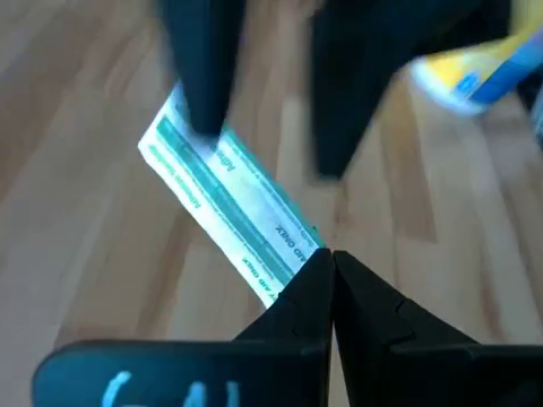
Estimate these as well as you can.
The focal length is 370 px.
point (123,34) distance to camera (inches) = 10.6
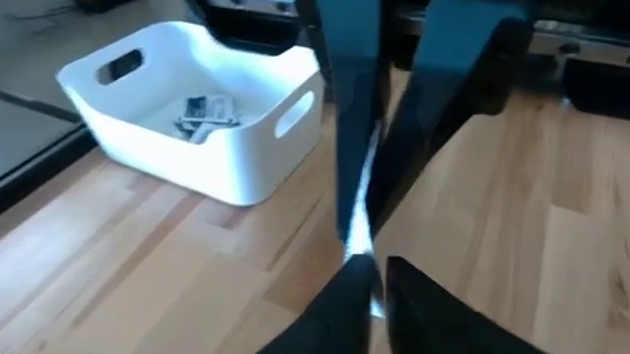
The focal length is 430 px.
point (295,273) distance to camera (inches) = 11.8
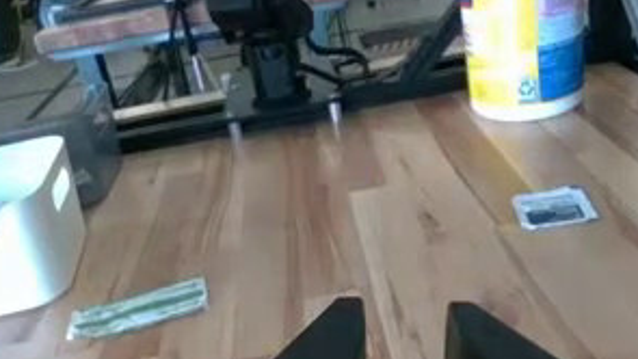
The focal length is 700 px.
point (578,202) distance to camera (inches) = 19.0
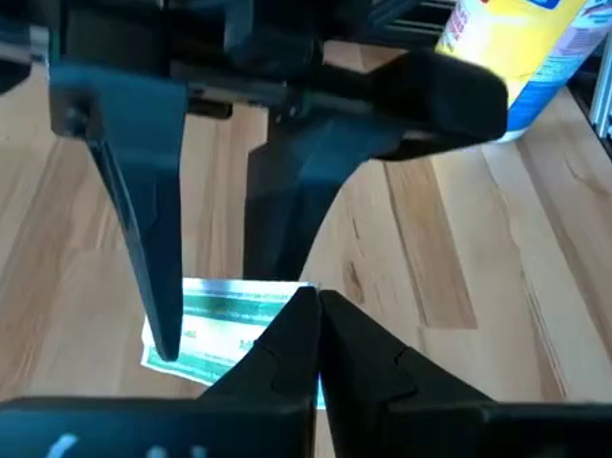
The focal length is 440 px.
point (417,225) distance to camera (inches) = 13.2
